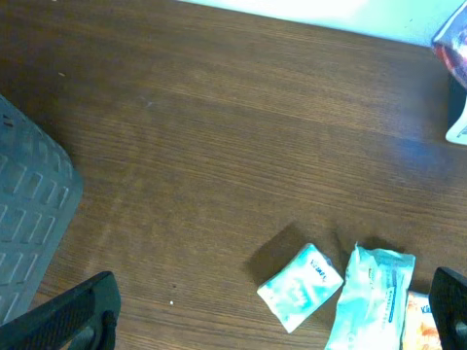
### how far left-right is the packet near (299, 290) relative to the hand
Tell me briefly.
Maybe 0.9 inches to the right.

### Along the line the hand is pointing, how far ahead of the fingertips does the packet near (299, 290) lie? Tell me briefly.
Approximately 6.4 inches.

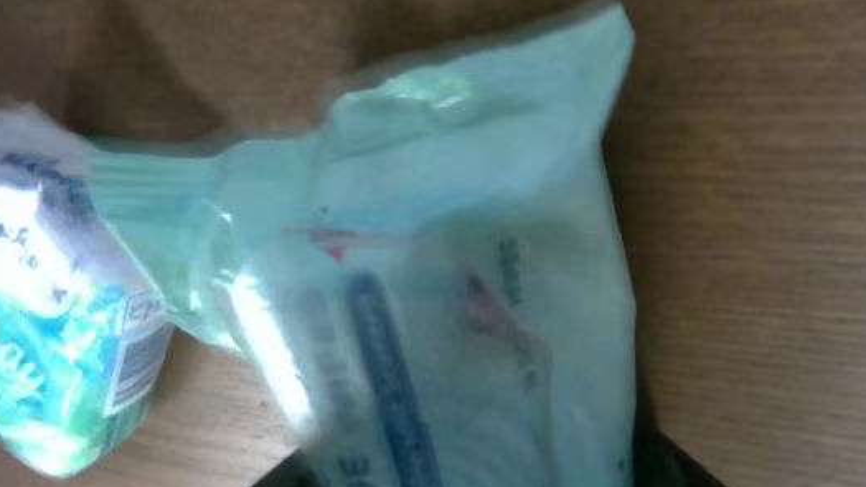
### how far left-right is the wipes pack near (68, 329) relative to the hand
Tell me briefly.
Maybe 3.4 inches to the left.

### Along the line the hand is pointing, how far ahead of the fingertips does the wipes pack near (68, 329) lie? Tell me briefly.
Approximately 0.8 inches.

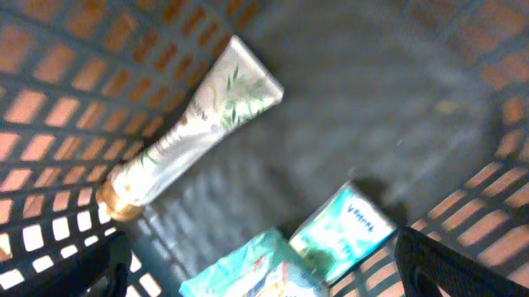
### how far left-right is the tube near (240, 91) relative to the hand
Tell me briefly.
Maybe 0.9 inches to the left.

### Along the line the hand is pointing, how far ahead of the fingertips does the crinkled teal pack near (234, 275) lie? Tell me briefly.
Approximately 4.0 inches.

